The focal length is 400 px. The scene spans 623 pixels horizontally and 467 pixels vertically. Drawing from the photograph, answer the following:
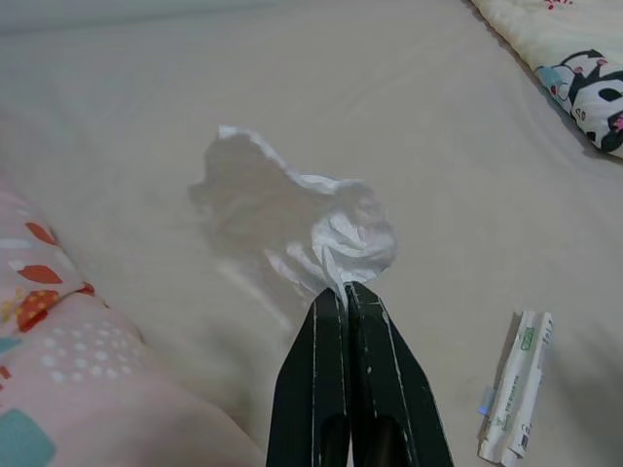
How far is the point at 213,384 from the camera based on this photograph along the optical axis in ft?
1.132

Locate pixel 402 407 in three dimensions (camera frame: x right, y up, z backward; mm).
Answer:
(15, -30, -67)

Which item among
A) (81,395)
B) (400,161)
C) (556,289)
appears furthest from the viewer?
(400,161)

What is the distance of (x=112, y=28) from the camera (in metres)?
0.783

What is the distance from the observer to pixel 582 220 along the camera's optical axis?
1.462 feet

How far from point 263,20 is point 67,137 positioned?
0.441 meters

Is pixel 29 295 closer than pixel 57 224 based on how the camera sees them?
Yes

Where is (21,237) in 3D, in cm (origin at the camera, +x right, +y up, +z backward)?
(-25.0, -0.6, -33.6)

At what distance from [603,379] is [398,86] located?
1.499 ft

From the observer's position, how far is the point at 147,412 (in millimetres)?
262

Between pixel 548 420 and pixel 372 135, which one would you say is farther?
pixel 372 135

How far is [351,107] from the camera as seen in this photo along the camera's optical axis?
579 millimetres

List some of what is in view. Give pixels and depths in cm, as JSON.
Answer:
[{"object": "crumpled white plastic wrapper", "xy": [292, 220], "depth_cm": 12.4}]

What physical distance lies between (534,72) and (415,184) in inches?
11.79

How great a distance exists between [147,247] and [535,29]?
64.4 cm

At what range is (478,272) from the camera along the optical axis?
16.04 inches

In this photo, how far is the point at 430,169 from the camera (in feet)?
1.635

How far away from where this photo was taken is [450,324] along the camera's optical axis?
37.5 centimetres
